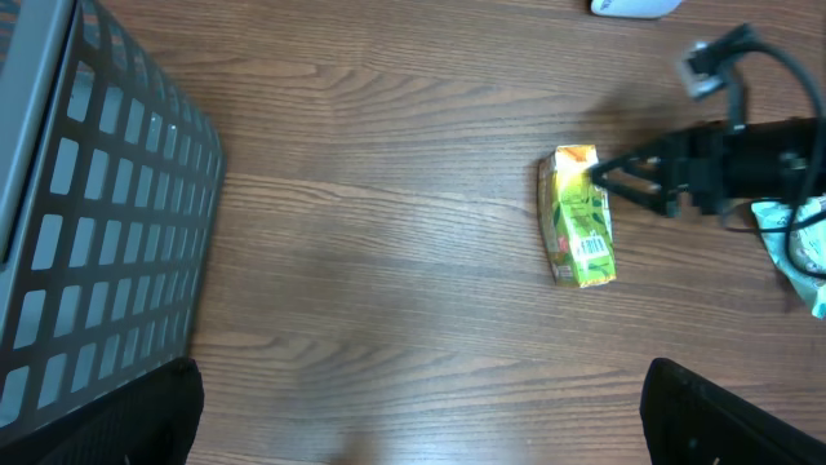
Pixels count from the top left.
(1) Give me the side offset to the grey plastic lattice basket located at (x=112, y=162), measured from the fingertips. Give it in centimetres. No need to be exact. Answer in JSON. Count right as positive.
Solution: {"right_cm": -17}
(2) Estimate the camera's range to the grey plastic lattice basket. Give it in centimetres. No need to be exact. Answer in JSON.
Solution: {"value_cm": 23}
